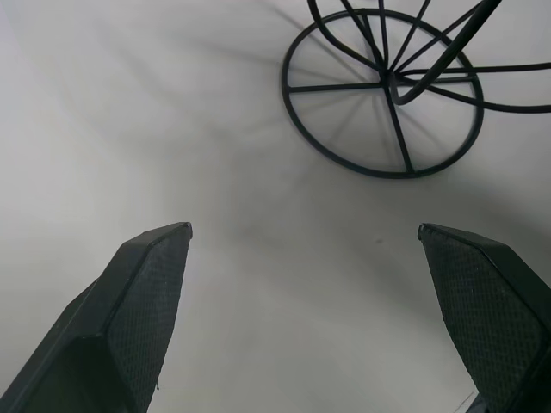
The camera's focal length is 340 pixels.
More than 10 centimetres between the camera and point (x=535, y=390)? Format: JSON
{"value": false}
